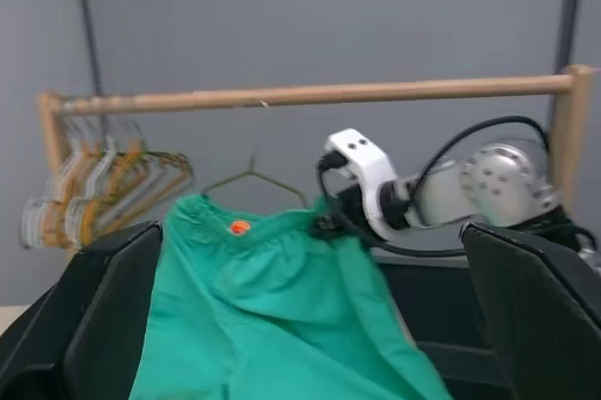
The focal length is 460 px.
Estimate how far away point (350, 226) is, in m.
0.482
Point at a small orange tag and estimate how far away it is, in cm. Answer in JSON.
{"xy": [240, 226], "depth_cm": 57.0}
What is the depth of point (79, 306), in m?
0.066
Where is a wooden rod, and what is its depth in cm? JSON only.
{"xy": [551, 83], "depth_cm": 60.1}
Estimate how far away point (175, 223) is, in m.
0.637
